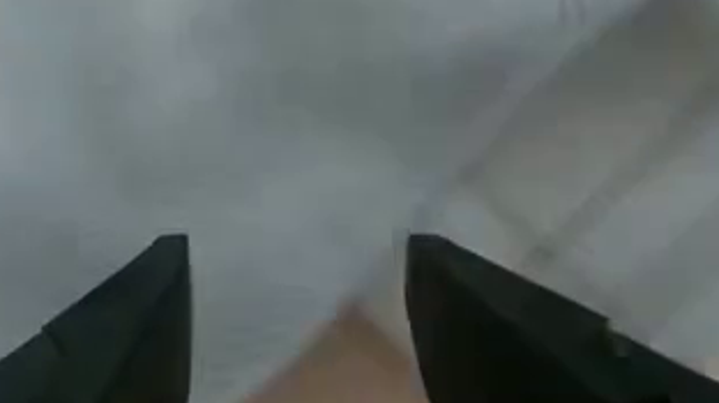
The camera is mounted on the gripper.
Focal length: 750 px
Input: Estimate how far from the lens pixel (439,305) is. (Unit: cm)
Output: ~10.0cm.
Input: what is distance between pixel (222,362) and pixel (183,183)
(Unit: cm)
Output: ~3.2cm.
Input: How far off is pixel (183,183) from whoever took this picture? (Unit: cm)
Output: ~13.0cm.
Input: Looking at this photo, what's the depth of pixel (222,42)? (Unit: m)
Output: ~0.132m.
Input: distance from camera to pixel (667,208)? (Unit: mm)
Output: ~172mm.
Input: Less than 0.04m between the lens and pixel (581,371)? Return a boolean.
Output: False
